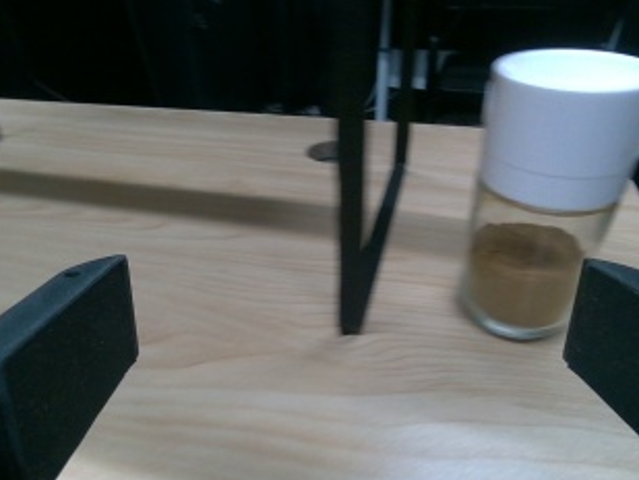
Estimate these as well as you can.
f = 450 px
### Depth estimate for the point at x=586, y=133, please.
8.1 inches

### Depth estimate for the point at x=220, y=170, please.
18.2 inches

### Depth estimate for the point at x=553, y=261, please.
9.5 inches

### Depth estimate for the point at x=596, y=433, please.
8.7 inches

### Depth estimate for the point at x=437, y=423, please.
8.9 inches

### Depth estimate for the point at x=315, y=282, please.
12.4 inches

